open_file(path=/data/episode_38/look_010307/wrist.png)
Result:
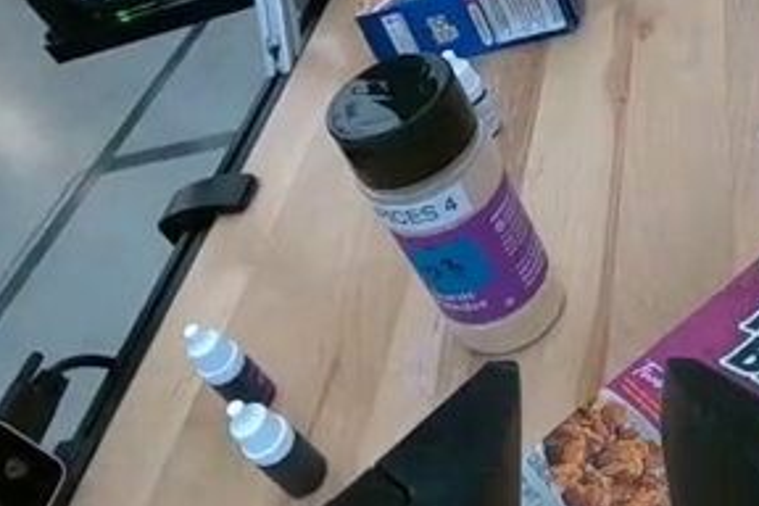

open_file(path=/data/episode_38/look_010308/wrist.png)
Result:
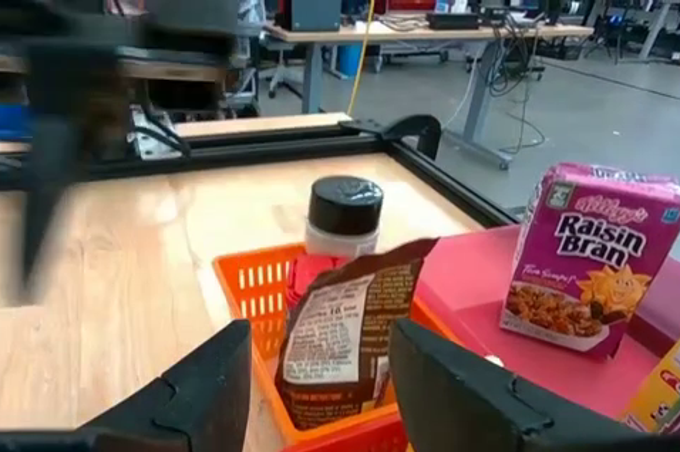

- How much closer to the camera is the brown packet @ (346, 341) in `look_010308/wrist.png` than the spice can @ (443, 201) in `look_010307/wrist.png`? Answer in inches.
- 1.7 inches
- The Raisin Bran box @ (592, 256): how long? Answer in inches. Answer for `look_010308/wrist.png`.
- 4.8 inches
